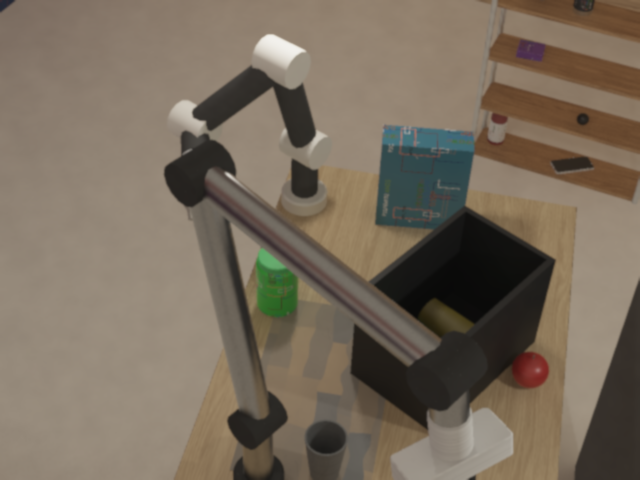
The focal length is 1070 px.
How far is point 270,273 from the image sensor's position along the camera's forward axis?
1.960 meters

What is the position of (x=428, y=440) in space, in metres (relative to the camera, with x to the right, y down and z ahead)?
(0.133, 0.247, 1.316)

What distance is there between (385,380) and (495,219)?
0.544 meters

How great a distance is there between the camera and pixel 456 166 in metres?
2.109

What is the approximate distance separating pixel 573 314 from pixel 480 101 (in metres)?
0.840

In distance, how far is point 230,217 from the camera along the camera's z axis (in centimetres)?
134.7

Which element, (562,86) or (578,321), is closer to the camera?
(578,321)

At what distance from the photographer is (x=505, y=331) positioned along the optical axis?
1854 mm

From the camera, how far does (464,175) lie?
2.123m

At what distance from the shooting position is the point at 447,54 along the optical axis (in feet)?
14.214

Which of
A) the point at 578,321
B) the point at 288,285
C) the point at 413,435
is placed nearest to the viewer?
the point at 413,435

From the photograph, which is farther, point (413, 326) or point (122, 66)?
point (122, 66)

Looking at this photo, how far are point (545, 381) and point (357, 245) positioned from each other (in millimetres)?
491

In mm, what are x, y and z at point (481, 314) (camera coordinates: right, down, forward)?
(311, 143, 2060)

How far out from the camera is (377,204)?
2.197 meters

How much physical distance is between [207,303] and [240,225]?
2008 mm

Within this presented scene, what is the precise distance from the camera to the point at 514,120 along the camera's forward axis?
4.031 metres
